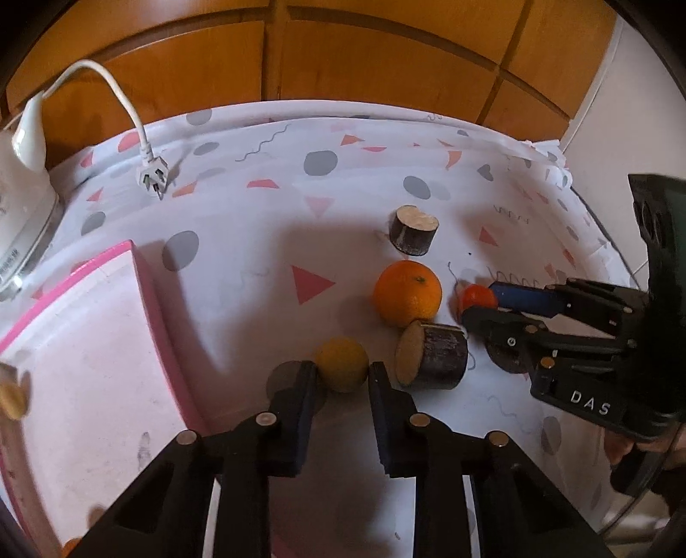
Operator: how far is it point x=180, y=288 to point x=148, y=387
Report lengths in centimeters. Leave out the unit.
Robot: 6.3
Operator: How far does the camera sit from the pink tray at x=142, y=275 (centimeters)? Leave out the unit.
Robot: 11.2
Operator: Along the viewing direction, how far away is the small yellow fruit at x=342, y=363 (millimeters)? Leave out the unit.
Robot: 116
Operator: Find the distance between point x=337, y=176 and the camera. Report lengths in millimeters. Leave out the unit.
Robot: 219
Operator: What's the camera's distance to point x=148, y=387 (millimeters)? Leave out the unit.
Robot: 106
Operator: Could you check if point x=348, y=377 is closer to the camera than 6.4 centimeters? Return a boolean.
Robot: False
